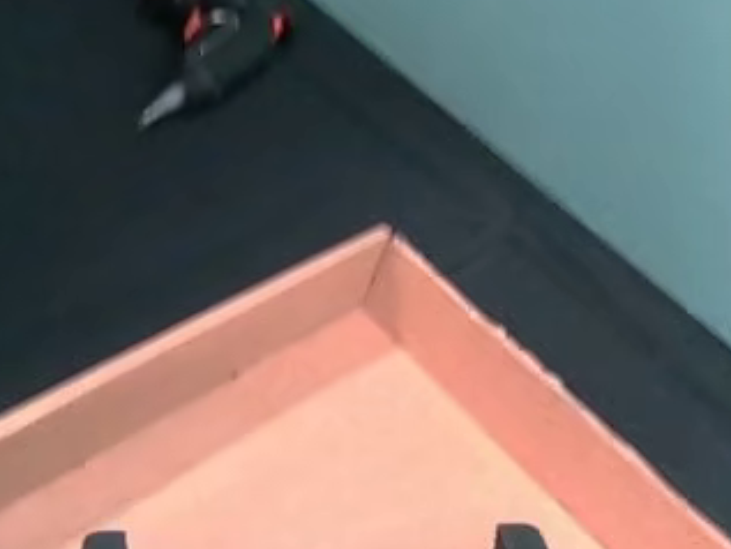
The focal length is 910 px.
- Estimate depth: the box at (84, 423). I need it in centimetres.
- 26.7 cm
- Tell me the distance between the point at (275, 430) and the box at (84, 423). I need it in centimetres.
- 7.2 cm
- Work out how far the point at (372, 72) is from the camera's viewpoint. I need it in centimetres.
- 47.6 cm
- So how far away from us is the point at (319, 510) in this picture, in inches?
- 11.8 in
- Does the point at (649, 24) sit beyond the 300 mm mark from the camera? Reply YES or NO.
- YES
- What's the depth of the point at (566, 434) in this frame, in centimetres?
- 31.9 cm
